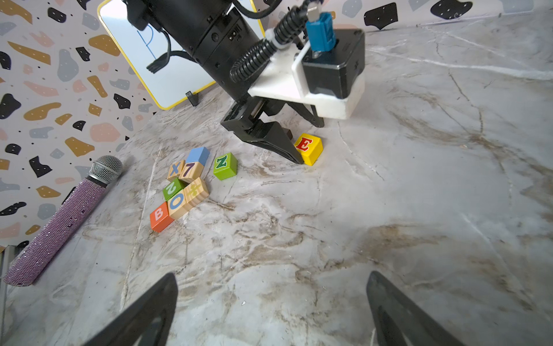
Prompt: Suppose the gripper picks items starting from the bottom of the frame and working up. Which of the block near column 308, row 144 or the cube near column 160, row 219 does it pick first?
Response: the cube

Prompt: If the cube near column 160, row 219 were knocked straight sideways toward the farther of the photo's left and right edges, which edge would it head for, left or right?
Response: right

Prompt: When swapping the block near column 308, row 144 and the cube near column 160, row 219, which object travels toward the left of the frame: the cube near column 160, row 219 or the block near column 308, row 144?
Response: the block

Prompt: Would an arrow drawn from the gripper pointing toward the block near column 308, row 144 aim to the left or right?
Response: right

